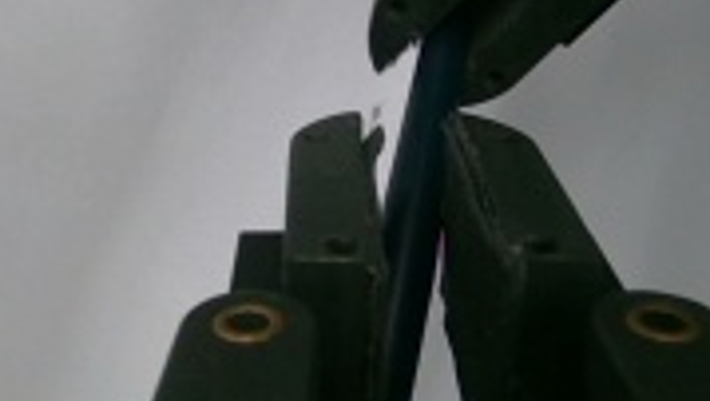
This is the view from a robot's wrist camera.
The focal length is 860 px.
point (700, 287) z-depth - 21 cm.
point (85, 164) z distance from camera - 21 cm.
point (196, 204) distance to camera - 21 cm.
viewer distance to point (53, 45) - 21 cm.
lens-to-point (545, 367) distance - 8 cm.
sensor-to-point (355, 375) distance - 8 cm.
